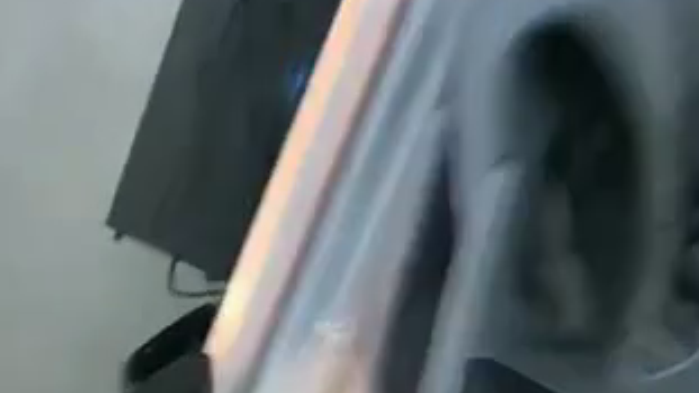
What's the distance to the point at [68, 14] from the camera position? 123.2 centimeters
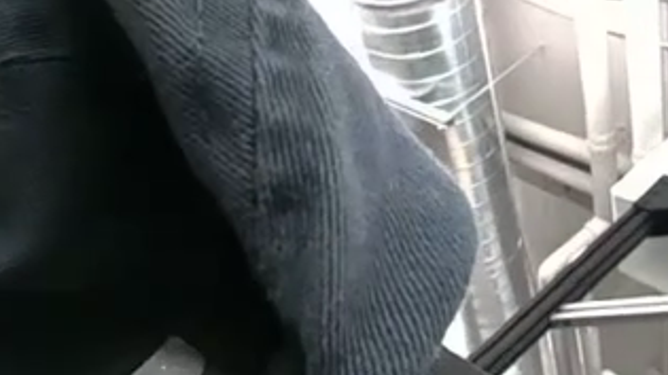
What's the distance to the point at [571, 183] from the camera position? 319.5 centimeters
